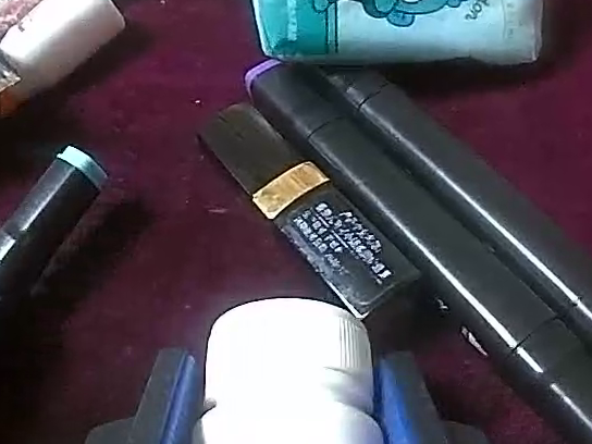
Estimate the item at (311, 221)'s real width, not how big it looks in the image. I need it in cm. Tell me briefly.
Looks like 1.6 centimetres.
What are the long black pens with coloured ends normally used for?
Drawing or colouring
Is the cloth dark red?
Yes, it's dark red.
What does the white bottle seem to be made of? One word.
Plastic
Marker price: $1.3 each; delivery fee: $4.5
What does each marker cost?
Each marker costs $1.3.
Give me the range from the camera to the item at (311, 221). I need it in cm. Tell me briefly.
14.5 centimetres, roughly.
